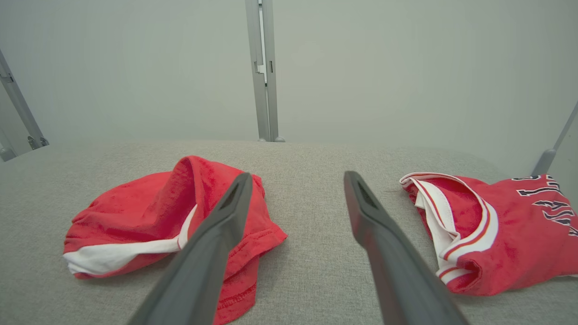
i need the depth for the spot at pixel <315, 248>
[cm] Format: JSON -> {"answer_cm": 25.0}
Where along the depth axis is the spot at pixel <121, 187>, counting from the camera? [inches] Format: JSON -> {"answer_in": 11.3}
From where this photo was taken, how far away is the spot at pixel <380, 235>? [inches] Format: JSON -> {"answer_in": 3.0}
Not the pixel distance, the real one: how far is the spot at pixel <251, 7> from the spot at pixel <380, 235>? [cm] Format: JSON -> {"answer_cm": 76.2}
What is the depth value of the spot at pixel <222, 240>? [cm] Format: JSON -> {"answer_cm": 7.5}
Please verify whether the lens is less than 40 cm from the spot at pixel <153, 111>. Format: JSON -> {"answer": false}
